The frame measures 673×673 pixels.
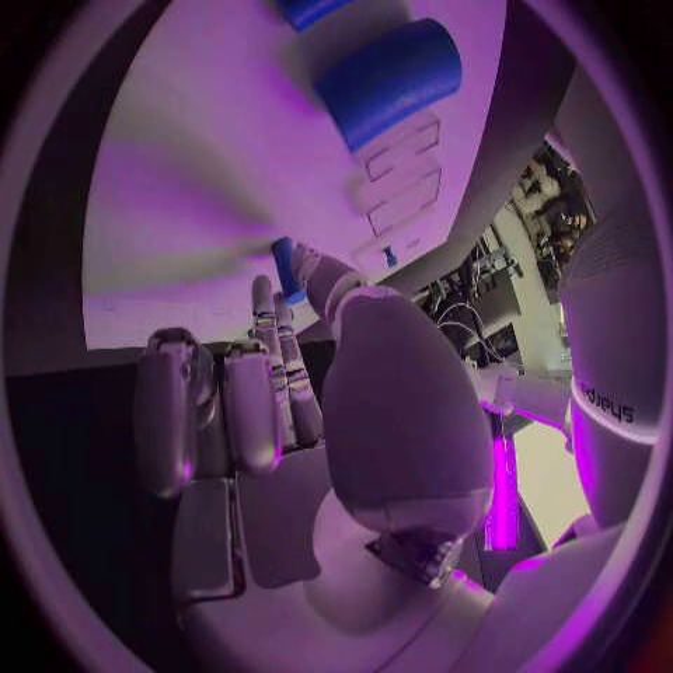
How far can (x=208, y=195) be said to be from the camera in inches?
3.03

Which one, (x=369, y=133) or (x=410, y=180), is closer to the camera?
(x=369, y=133)

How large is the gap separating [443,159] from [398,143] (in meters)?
0.07

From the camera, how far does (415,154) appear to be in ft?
0.32

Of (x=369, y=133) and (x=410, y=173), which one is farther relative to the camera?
(x=410, y=173)

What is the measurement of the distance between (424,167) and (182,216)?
0.520 ft

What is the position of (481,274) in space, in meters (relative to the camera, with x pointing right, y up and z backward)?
(1.202, 0.398, -1.220)

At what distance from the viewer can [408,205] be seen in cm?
14.3

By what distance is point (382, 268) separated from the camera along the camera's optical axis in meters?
0.30

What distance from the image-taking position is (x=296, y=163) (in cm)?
9.0

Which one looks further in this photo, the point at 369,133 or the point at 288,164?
the point at 288,164

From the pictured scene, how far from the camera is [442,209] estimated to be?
0.20 meters

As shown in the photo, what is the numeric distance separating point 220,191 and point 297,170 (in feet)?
0.15

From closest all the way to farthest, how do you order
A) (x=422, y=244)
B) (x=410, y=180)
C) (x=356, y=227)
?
(x=410, y=180), (x=356, y=227), (x=422, y=244)

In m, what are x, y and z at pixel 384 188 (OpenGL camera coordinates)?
(0.037, 0.085, -0.118)

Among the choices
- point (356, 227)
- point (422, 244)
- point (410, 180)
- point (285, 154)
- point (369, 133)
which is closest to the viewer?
point (369, 133)

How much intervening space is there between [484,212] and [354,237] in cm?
30.0

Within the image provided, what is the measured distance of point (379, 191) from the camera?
0.12 m

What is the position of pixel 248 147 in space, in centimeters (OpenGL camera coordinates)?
(-4.1, 7.4, -7.0)

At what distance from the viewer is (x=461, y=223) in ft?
0.89

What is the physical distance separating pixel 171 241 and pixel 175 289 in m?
0.05

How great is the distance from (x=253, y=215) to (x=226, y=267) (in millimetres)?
48

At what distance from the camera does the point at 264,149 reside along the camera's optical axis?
0.07 metres
